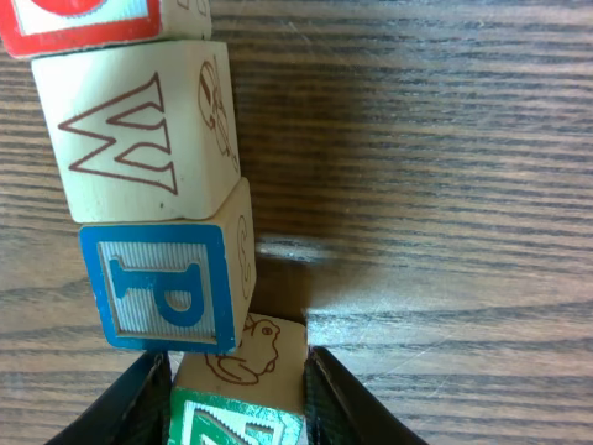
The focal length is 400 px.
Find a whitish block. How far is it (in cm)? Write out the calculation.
Pixel: (137, 99)
Endpoints: (128, 47), (149, 220)
Size in pixels = sqrt((149 - 128)^2 + (220 - 47)^2) = 174 px
True size: about 3.0 cm
Depth = focal length * true size / size in pixels = 400 * 3.0 / 174 = 6.9 cm
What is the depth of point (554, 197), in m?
0.089
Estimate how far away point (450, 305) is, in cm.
10.4
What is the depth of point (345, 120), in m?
0.091
